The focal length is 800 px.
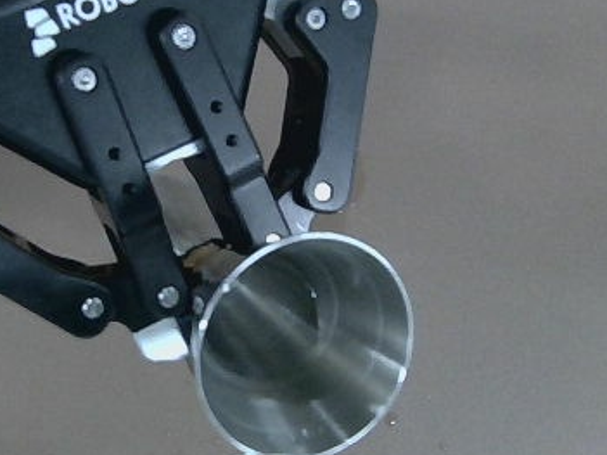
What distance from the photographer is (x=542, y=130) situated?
399 mm

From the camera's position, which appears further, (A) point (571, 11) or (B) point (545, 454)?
(A) point (571, 11)

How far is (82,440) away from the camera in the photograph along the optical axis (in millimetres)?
331

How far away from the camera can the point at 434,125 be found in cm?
38.6

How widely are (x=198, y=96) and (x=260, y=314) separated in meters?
0.055

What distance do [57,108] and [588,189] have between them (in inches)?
11.53

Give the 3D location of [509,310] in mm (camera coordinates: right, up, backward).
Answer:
(96, -39, -384)

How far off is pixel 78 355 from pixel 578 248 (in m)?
0.240

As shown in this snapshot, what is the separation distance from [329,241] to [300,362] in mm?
41

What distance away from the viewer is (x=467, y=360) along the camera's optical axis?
37.6cm

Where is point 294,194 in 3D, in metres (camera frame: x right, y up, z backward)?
(-0.002, 0.009, -0.215)

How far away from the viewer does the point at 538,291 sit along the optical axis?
15.30 inches

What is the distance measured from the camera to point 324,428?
178mm

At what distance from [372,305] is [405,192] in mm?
207

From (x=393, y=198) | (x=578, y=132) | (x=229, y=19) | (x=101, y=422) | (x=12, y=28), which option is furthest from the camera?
(x=578, y=132)

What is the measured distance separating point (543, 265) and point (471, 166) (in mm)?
58

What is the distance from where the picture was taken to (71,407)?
0.331 m

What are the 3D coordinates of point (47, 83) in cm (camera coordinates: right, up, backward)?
(-5.9, 3.3, -18.2)

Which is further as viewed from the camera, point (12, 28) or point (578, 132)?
point (578, 132)

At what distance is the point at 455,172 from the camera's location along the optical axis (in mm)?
386

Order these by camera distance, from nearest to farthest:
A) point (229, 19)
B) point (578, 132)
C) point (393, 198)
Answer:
point (229, 19)
point (393, 198)
point (578, 132)

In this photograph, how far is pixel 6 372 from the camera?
32.6 cm

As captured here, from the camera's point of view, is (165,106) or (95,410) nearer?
(165,106)
